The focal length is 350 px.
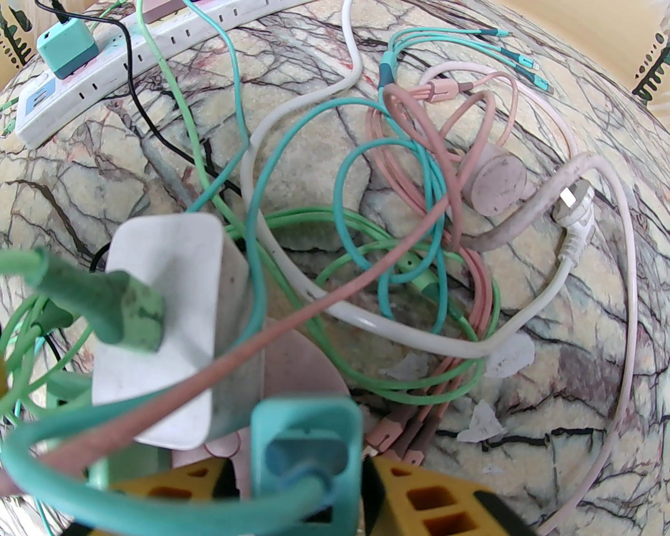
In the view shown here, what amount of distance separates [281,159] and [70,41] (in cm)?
19.8

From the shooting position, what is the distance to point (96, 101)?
0.219 metres

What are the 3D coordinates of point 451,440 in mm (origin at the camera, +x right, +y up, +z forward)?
(68, -76, 133)

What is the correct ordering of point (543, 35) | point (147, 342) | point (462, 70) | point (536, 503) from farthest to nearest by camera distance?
point (543, 35)
point (462, 70)
point (536, 503)
point (147, 342)

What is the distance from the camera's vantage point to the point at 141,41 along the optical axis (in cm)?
19.9

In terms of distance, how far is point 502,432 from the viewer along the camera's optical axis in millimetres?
131

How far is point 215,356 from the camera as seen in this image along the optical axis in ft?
0.233

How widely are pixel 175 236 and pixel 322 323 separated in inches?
3.51

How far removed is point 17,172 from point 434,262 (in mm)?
314

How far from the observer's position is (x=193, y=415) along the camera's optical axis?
0.215 ft

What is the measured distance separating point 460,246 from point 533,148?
105 millimetres

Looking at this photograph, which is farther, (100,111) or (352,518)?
(100,111)

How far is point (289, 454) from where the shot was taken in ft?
0.226

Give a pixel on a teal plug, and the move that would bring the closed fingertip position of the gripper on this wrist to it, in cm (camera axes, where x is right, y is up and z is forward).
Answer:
[306,444], offset (-0.1, 1.1, -2.0)

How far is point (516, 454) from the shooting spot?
0.414 ft

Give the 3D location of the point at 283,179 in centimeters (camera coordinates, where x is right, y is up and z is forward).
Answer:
(-0.9, 4.8, 18.0)

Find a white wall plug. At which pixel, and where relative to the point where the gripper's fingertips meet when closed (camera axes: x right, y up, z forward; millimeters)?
(573,210), offset (141, 81, 48)

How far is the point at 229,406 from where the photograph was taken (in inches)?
3.11

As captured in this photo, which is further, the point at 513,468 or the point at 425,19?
the point at 425,19
